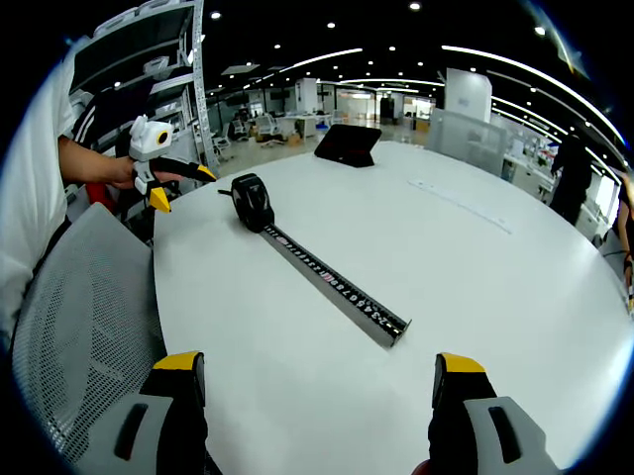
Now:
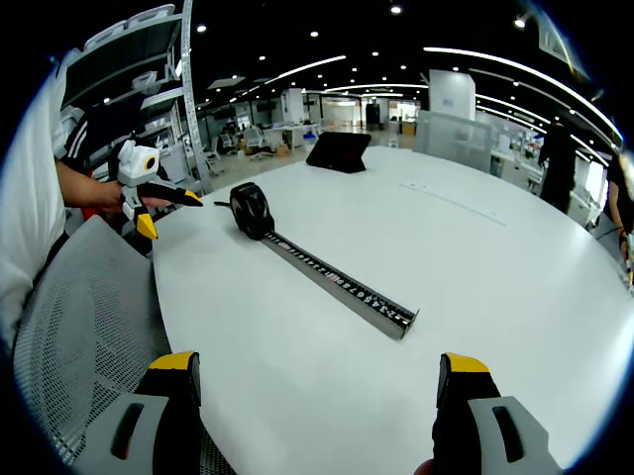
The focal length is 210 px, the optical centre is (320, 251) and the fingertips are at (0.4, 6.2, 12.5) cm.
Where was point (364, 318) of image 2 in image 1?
[355, 322]
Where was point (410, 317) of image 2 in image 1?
[402, 326]
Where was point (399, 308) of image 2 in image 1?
[391, 316]
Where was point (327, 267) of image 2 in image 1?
[322, 266]
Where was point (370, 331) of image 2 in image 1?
[362, 336]
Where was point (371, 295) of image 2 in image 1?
[365, 299]
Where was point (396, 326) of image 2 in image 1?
[387, 334]
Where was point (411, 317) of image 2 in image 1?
[403, 326]
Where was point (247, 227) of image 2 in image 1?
[246, 218]
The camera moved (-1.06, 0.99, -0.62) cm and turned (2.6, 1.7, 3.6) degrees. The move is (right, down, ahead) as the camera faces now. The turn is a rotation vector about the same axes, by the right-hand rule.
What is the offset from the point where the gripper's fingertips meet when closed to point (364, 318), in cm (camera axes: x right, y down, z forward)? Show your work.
Match in image 1: (355, 322)
Lens distortion: too large to triangulate
Depth by eye ~ 19.7 cm
Right of the camera ~ 4.3 cm
Down from the camera ~ 6.6 cm
From the fingertips = (right, down, depth) - fingertips = (4.3, 6.6, 19.7) - (0.4, 6.2, 12.5) = (3.9, 0.4, 7.2) cm
Would the fingertips close on that exact spot? no
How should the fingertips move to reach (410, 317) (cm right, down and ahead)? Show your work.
Match in image 1: (402, 326)
Lens distortion: small
With the camera's turn undone = (402, 326) rotated by (-2.6, -1.7, -3.6) degrees = (401, 331)
Shift in y = 331 - 317 = 14 px
Pixels from centre = 331 - 251 = 80 px
Depth = (focal length * move down - pixels from centre * move ahead) / shift = (210 * 0.99 - 80 * (-0.62)) / 14 = (207.9 - (-49.6)) / 14 = 257.5 / 14 = 18.4 cm
Right of the camera ~ 8.7 cm
Down from the camera ~ 6.4 cm
From the fingertips = (right, down, depth) - fingertips = (8.7, 6.4, 18.4) - (0.4, 6.2, 12.5) = (8.3, 0.2, 5.9) cm
Would the fingertips close on that exact spot? no
